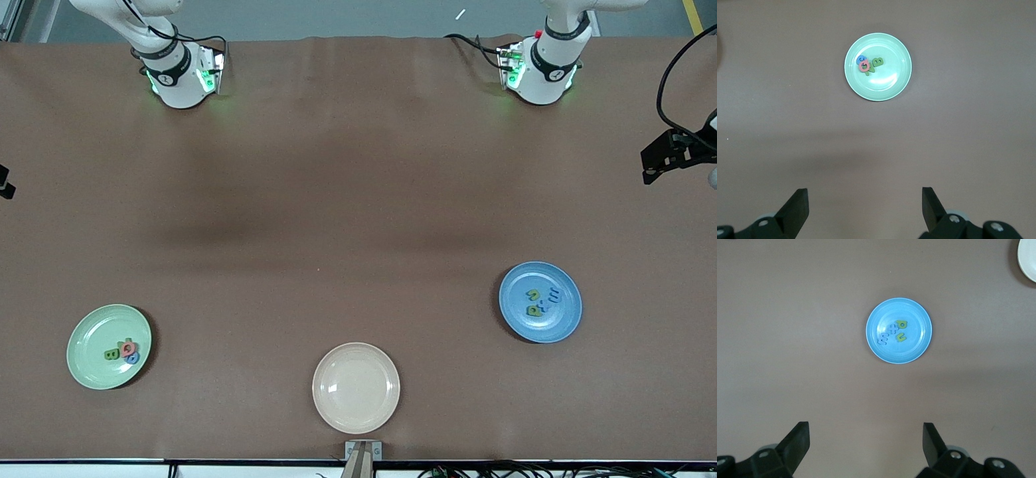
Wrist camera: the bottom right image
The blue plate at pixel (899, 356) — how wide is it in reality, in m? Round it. About 0.20 m.
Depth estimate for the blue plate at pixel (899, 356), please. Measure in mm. About 610 mm.
